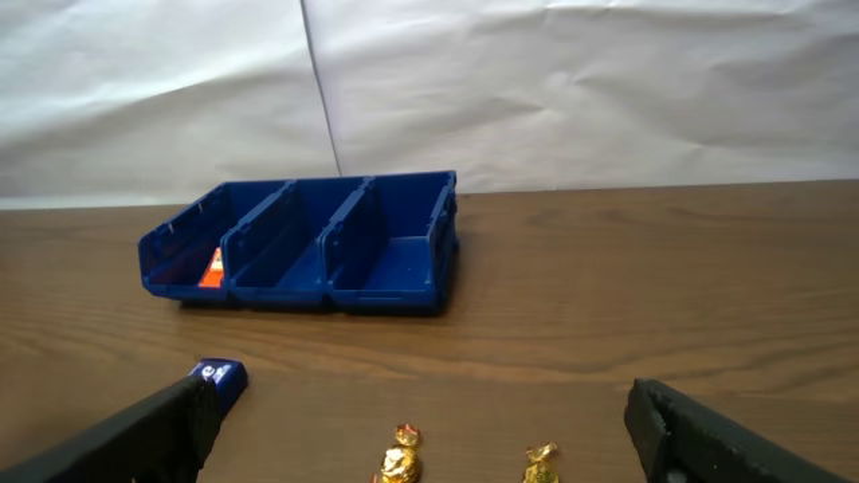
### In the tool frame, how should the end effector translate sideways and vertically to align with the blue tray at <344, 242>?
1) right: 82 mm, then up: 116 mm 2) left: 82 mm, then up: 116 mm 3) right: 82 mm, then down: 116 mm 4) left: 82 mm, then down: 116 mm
4) left: 82 mm, then down: 116 mm

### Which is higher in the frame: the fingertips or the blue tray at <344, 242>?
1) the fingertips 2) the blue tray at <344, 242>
2) the blue tray at <344, 242>

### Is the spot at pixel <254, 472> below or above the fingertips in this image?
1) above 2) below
2) below

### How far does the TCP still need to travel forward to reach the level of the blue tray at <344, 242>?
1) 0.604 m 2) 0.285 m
2) 0.285 m

